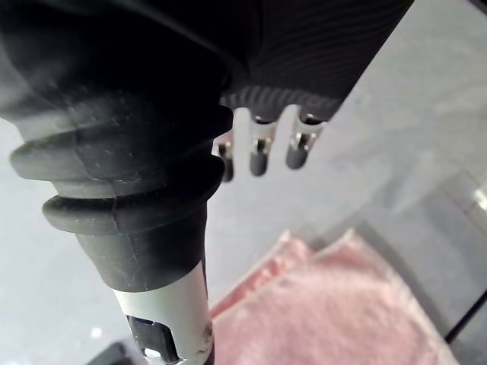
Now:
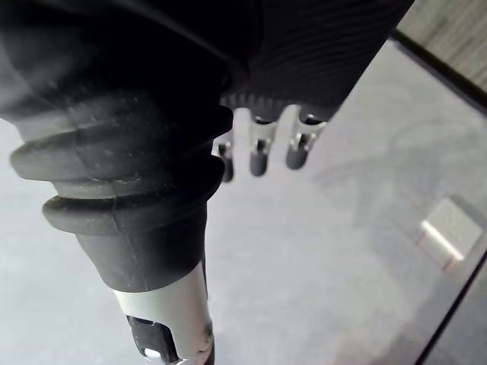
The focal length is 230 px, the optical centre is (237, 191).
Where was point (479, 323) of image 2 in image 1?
out of view
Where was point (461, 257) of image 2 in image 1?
out of view
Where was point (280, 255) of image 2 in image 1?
[314, 225]
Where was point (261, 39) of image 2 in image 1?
on the gripper
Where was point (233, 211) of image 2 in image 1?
[269, 180]
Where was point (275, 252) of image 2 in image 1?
[309, 221]
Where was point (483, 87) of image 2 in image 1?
out of view
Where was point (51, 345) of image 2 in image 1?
[106, 293]
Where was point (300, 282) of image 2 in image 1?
[333, 252]
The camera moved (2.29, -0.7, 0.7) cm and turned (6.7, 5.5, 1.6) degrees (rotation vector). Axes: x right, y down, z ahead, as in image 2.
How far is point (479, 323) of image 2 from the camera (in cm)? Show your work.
Match in image 1: out of view, so can't triangulate
Depth by eye: about 38.8 cm
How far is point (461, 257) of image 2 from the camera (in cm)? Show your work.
Match in image 1: out of view, so can't triangulate
Depth by eye: about 43.0 cm
